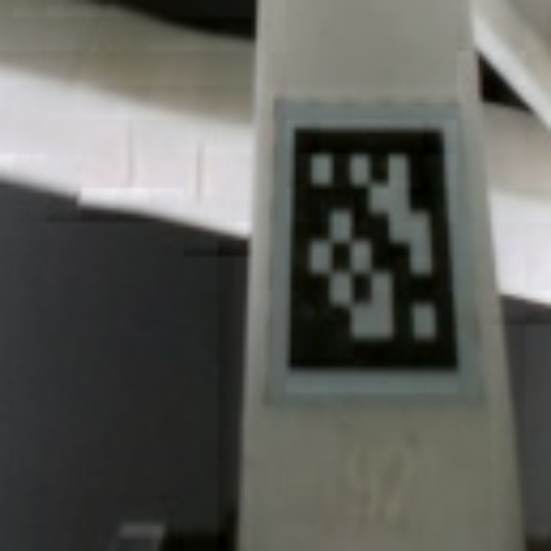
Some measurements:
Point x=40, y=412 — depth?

27.9 centimetres

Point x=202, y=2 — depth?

21.1 centimetres

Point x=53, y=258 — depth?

25.2 centimetres

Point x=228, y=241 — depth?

24.2 centimetres

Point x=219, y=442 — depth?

27.6 centimetres

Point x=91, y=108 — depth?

19.3 centimetres

